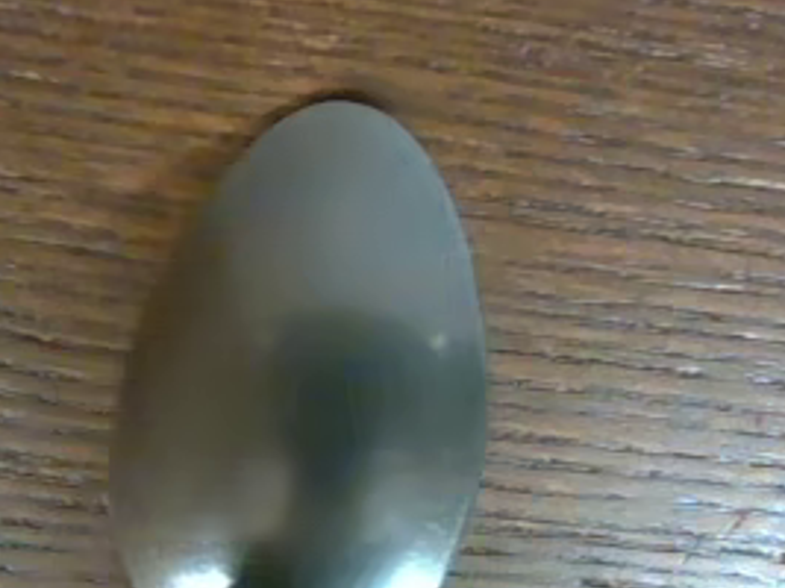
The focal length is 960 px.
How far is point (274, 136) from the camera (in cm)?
7.3
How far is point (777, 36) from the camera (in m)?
0.07
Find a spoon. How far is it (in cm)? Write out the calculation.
Position in the image: (298, 454)
Edges: (116, 520), (466, 520)
Size in the image = 466 - 116 = 350 px
Physical size ~ 3.1 cm
Depth = focal length * physical size / size in the image = 960 * 3.1 / 350 = 8.5 cm
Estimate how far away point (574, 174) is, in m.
0.07
